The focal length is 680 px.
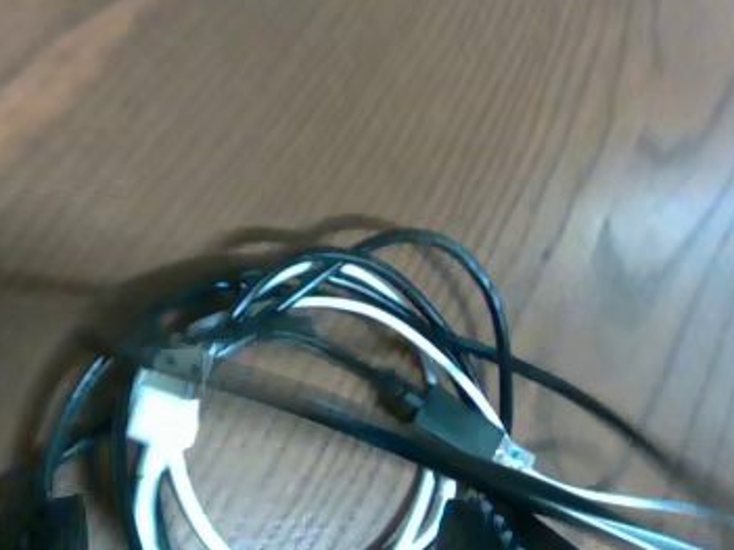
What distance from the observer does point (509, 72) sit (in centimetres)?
29.6

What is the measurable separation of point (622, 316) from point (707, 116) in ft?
0.451

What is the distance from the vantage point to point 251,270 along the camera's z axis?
8.13 inches

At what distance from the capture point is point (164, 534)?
6.62 inches

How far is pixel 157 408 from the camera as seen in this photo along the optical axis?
0.154 metres

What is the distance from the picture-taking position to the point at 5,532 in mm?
69

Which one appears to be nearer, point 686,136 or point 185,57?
point 185,57

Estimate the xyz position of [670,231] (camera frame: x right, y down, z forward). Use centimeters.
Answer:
(13.1, -1.9, 32.1)

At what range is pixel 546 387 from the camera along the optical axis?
257 millimetres

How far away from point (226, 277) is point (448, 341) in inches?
3.10

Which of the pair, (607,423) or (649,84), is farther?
(649,84)

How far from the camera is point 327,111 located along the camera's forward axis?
9.44 inches

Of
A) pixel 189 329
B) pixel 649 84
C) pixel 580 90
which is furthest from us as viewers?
pixel 649 84

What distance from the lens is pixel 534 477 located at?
0.762 ft

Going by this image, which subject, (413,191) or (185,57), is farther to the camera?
(413,191)

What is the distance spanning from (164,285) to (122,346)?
0.022m

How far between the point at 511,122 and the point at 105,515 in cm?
21.3

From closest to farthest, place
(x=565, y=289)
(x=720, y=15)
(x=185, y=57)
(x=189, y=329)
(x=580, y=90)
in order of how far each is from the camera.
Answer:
(x=189, y=329) < (x=185, y=57) < (x=565, y=289) < (x=580, y=90) < (x=720, y=15)

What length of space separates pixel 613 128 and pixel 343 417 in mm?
193

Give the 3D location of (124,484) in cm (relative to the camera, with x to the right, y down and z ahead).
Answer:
(-6.1, 5.3, 16.3)

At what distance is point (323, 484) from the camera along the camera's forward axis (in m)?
0.200

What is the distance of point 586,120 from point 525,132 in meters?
0.039

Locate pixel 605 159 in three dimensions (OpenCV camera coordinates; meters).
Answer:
(0.101, -0.049, 0.312)
